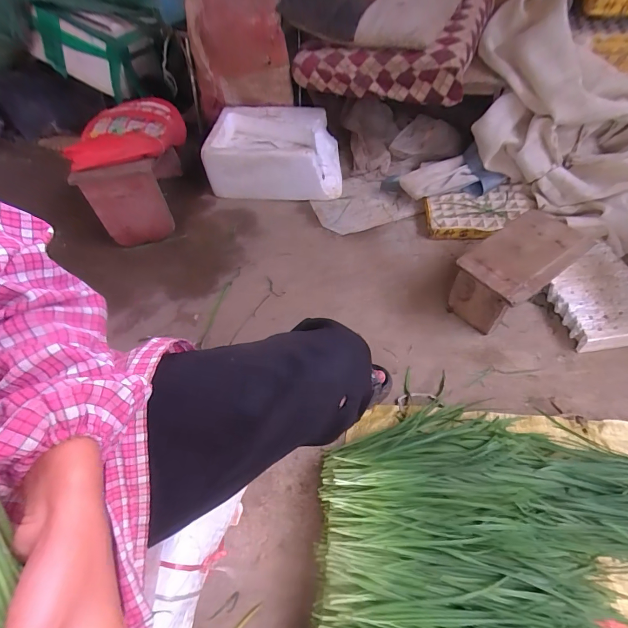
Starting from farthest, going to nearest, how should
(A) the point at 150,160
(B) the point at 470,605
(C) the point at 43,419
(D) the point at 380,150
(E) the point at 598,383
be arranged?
(D) the point at 380,150 > (A) the point at 150,160 > (E) the point at 598,383 > (B) the point at 470,605 > (C) the point at 43,419

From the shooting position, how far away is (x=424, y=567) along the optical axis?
1.770ft

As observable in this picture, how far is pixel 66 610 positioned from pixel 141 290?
1.03 m

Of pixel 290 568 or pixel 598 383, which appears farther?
pixel 598 383

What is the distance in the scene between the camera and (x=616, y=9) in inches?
44.04

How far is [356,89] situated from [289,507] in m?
1.35

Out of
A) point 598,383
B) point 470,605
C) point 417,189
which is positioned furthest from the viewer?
point 417,189

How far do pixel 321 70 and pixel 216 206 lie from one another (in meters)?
0.61

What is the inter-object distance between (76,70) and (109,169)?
758 millimetres

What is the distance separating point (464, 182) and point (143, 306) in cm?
107.1

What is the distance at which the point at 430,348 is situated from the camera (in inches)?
35.31

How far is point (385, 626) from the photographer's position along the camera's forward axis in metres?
0.50

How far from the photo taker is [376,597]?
1.695 feet

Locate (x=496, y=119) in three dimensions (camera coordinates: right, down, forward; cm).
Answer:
(57.8, -61.6, 117.3)

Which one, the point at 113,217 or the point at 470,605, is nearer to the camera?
the point at 470,605

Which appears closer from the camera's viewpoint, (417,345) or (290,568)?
(290,568)

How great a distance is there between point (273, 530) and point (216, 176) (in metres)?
1.16

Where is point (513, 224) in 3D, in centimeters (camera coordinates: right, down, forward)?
(49.2, -22.0, 90.9)

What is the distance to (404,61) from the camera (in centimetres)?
114.7

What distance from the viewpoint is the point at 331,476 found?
0.64 metres

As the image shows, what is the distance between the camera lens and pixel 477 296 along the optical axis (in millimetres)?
843

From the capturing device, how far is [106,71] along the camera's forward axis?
55.29 inches

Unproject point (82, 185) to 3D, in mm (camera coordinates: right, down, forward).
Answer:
(-666, -369, 1061)
